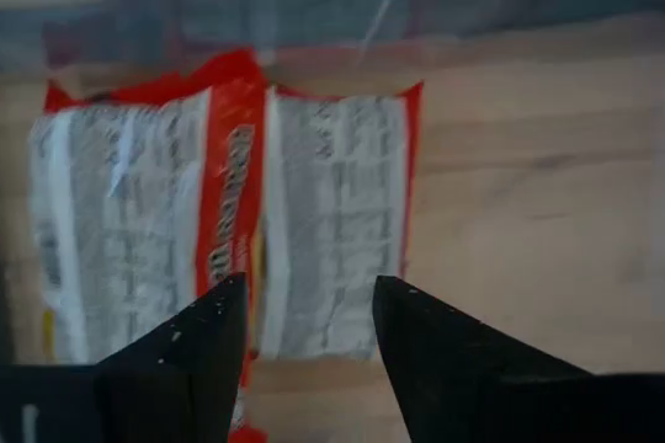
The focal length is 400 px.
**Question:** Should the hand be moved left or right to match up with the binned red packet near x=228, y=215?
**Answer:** left

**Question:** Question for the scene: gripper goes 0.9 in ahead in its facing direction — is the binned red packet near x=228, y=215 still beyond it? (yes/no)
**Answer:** yes

